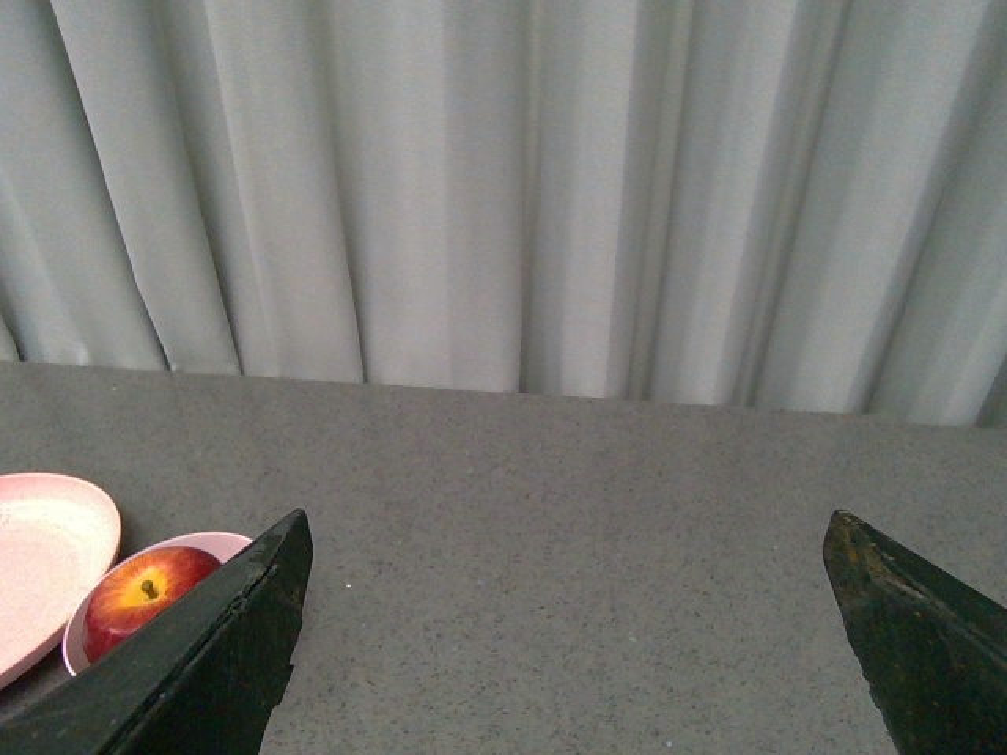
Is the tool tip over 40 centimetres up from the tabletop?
No
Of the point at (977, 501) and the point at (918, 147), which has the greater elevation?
point at (918, 147)
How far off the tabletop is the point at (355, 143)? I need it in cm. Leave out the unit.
26.2
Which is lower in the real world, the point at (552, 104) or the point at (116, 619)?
point at (116, 619)
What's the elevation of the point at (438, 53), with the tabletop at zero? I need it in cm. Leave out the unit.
33.9
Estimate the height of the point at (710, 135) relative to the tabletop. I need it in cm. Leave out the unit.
27.1
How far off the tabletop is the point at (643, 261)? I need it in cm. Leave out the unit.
14.8
